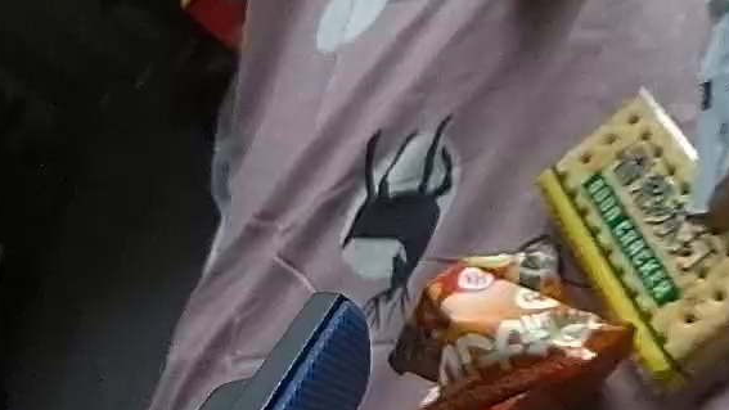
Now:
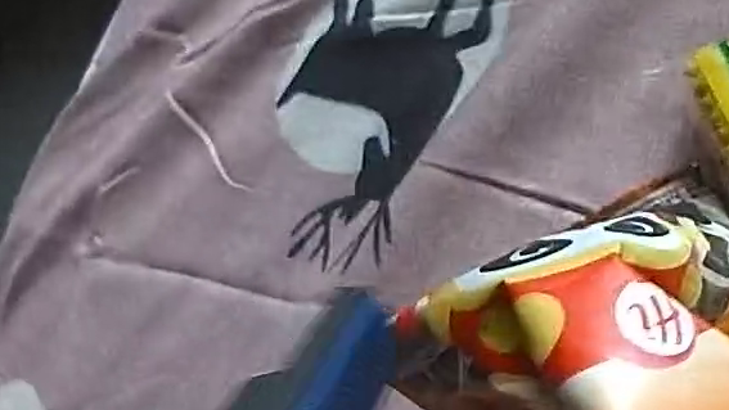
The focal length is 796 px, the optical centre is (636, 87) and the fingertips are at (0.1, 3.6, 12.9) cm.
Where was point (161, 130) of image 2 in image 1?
[272, 278]
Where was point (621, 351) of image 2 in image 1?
[457, 292]
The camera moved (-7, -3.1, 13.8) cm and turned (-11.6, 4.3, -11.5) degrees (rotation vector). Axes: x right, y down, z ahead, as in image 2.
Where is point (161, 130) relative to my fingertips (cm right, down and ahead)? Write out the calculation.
Same point in image 1: (272, 278)
Lens distortion: too large to triangulate
Depth by eye ≈ 21.8 cm
Right of the camera ≈ -15.0 cm
Down from the camera ≈ 1.3 cm
From the fingertips = (right, down, depth) − fingertips = (-15.0, 1.3, 21.8) − (0.1, 3.6, 12.9) = (-15.1, -2.3, 8.9) cm
Would the fingertips close on that exact spot? no
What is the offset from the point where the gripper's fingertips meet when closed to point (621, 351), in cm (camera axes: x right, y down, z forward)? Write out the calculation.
Same point in image 1: (457, 292)
Lens distortion: small
With the camera's turn undone = (457, 292) rotated by (11.6, -4.3, 11.5) degrees = (377, 85)
Parallax in y = 85 − 351 = -266 px
Pixels from centre = 85 − 87 = -2 px
Depth = (focal length × move down − pixels from centre × move ahead) ÷ parallax = (796 × (-3.1) − (-2) × 13.8) ÷ (-266) = (-2467.6 − (-27.6)) ÷ (-266) = -2440 ÷ (-266) = 9.2 cm
Right of the camera ≈ -0.2 cm
Down from the camera ≈ 3.2 cm
From the fingertips = (right, down, depth) − fingertips = (-0.2, 3.2, 9.2) − (0.1, 3.6, 12.9) = (-0.3, -0.4, -3.7) cm
Would the fingertips close on that exact spot? maybe
